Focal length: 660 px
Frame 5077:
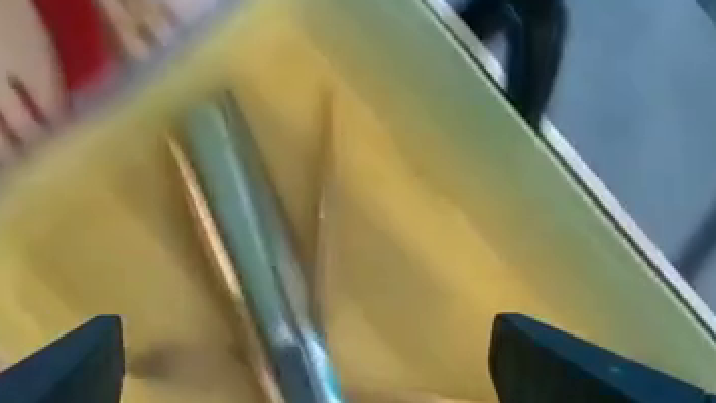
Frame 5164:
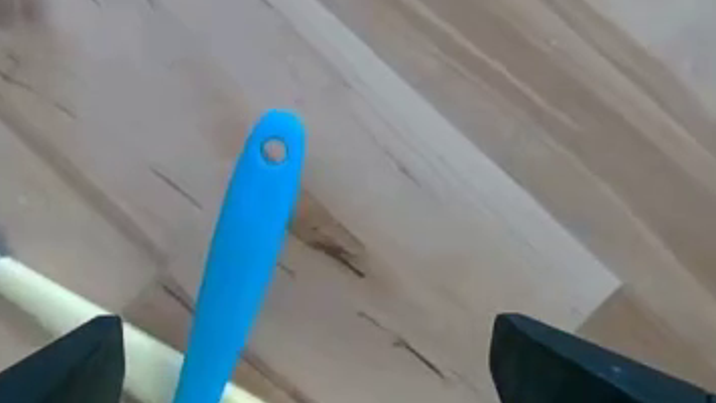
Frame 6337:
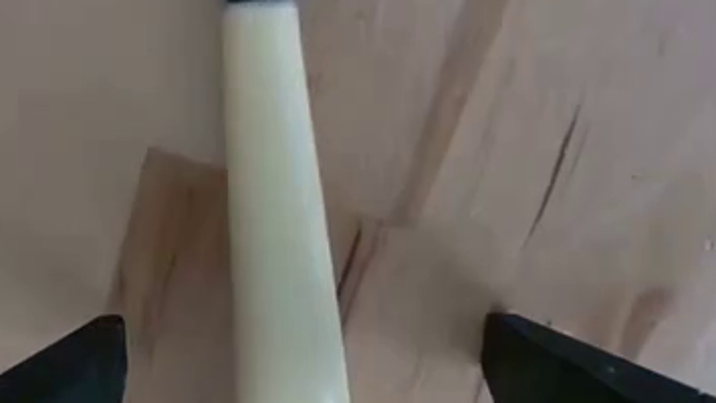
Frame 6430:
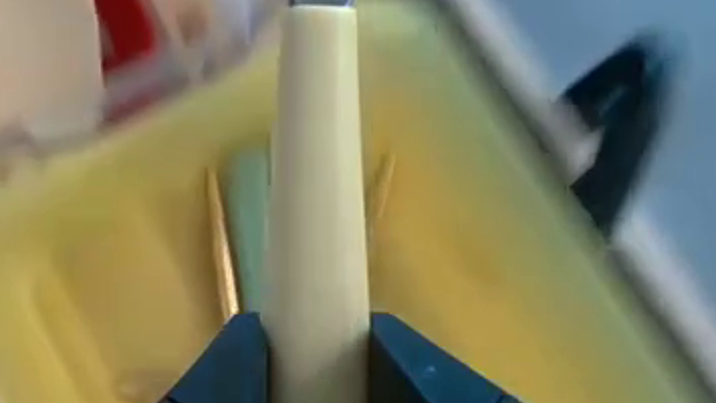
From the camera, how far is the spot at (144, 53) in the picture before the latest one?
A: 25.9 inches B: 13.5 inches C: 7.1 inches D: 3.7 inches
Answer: D
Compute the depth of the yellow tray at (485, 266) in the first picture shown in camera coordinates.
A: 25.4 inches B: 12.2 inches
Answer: B
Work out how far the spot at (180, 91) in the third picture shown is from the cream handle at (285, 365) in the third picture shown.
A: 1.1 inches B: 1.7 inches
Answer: B
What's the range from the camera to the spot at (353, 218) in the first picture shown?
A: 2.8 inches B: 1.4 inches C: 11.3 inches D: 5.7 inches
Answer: C
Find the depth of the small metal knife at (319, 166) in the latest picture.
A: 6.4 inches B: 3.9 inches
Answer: B
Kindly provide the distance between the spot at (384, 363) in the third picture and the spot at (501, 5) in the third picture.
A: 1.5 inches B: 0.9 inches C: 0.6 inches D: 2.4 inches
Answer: D
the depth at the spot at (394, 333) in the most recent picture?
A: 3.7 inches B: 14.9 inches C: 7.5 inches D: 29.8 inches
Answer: A
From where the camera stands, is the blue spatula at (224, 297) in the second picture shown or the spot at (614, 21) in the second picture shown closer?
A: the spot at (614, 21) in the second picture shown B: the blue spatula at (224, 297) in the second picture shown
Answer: B
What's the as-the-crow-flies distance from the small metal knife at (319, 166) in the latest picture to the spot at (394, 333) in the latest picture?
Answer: 1.1 inches
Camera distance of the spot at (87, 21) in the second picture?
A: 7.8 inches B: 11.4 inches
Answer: A
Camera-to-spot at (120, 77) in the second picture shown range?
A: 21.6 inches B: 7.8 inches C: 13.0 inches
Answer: B
